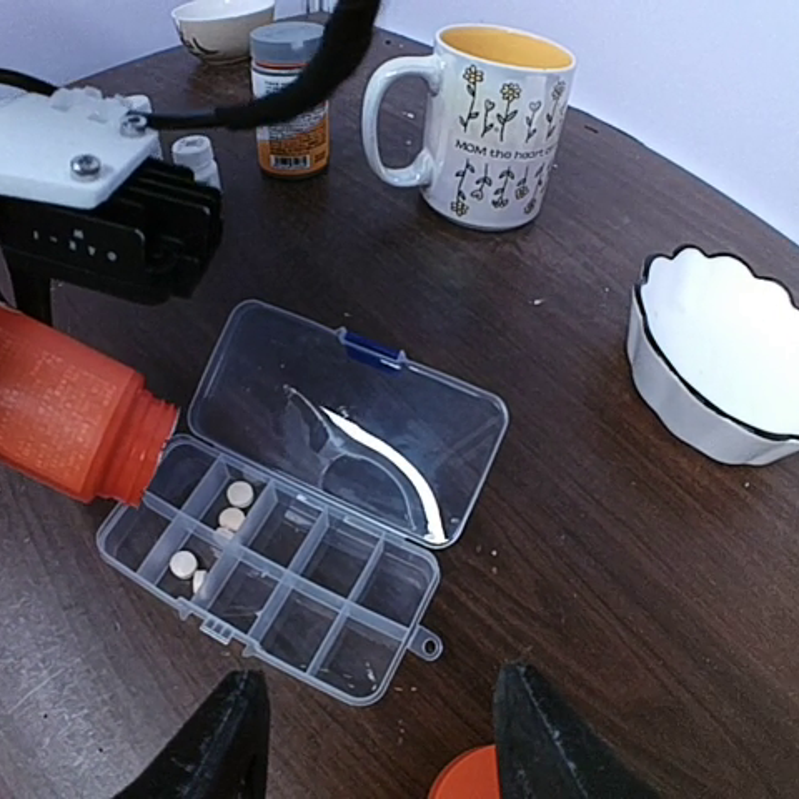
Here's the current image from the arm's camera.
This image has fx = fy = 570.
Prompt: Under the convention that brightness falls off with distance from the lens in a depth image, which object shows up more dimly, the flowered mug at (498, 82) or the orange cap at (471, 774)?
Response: The flowered mug.

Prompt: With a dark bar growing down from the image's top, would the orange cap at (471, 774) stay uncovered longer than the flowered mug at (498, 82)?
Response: Yes.

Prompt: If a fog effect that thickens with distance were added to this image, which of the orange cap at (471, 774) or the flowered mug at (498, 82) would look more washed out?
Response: The flowered mug.

